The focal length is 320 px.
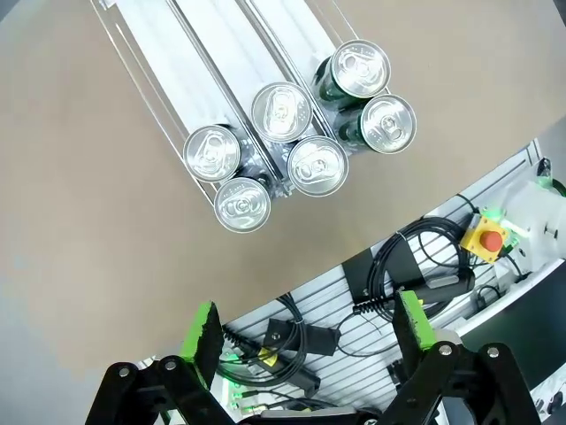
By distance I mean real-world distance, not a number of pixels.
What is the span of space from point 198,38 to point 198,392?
396 mm

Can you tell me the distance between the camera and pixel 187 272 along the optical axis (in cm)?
43.7

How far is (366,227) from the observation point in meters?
0.43

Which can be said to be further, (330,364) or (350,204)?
(330,364)

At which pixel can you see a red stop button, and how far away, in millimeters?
(488, 236), 487 millimeters

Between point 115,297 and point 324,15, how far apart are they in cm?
50.6

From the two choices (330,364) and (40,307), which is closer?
(40,307)

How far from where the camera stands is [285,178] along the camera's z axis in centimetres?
39.7

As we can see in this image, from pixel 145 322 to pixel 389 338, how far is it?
1.628ft

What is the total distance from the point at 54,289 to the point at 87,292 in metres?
0.07

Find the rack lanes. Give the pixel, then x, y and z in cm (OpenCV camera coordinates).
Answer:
(222, 44), at (-7.5, -21.5, 35.7)

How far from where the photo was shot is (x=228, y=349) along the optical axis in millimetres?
627

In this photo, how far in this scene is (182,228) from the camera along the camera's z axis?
421 mm

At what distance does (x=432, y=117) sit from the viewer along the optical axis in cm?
39.2

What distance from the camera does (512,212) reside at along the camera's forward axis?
1.775ft

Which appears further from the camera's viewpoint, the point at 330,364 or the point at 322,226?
the point at 330,364

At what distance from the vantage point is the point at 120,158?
395 millimetres

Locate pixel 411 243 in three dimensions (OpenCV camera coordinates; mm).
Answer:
(251, 51, 587)

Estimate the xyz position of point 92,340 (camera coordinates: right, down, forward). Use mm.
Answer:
(-335, 218, 466)
